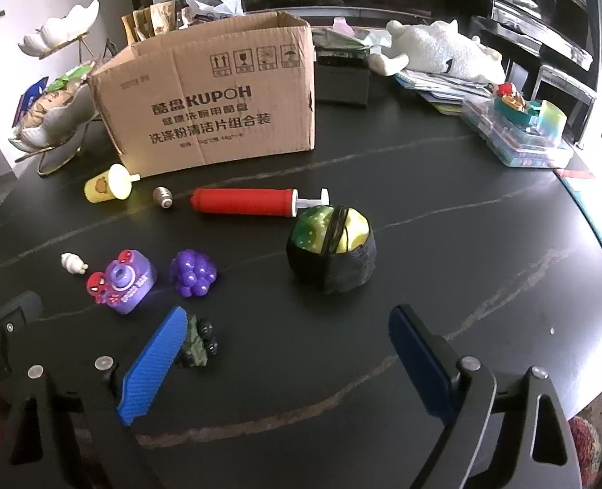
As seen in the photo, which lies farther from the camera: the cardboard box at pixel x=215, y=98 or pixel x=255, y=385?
cardboard box at pixel x=215, y=98

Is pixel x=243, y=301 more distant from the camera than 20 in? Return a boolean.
false

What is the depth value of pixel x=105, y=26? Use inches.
67.3

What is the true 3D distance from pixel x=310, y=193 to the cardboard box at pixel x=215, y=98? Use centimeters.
13.6

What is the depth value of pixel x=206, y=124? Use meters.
0.256

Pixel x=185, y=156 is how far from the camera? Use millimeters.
286

